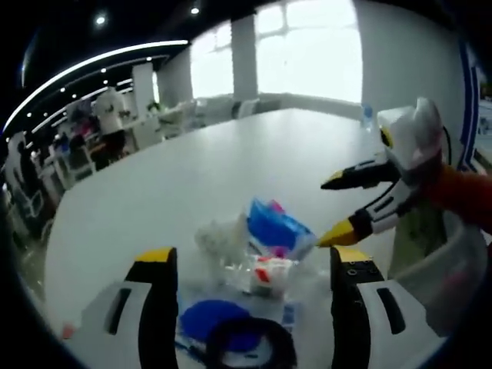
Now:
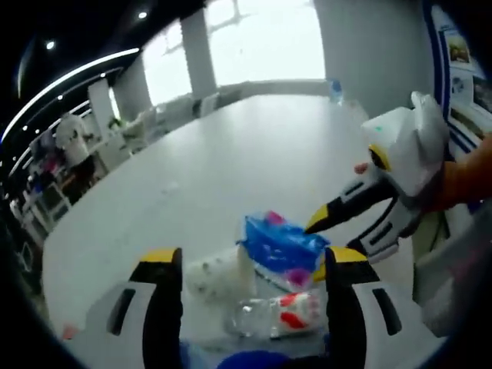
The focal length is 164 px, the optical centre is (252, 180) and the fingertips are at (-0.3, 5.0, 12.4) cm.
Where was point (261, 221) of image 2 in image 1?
[265, 206]
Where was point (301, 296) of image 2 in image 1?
[275, 259]
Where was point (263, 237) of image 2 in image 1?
[263, 218]
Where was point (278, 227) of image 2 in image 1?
[277, 214]
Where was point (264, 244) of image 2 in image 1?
[263, 224]
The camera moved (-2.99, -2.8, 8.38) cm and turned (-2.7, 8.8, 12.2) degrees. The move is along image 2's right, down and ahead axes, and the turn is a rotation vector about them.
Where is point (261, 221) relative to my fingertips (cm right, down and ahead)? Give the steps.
Same point in image 1: (265, 206)
Lens distortion: small
Without the rotation = (265, 206) rotated by (2.7, -8.8, -12.2) degrees = (244, 197)
Parallax in y = 197 - 221 = -24 px
Pixels from centre = 197 - 180 = 17 px
Depth = (focal length * move down - pixels from centre * move ahead) / parallax = (164 * (-2.8) - 17 * 8.38) / (-24) = (-459.2 - 142.46) / (-24) = -601.66 / (-24) = 25.1 cm
Right of the camera: about 1.4 cm
Down from the camera: about 6.4 cm
Offset = (right, down, depth) - fingertips = (1.4, 6.4, 25.1) - (-0.3, 5.0, 12.4) = (1.7, 1.4, 12.7) cm
Between the fingers? no
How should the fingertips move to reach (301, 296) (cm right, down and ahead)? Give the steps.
Same point in image 1: (275, 259)
Lens distortion: too large to triangulate
Depth: about 13.9 cm
Right of the camera: about 5.3 cm
Down from the camera: about 12.6 cm
Offset = (right, down, depth) - fingertips = (5.3, 12.6, 13.9) - (-0.3, 5.0, 12.4) = (5.6, 7.6, 1.5) cm
Between the fingers? no
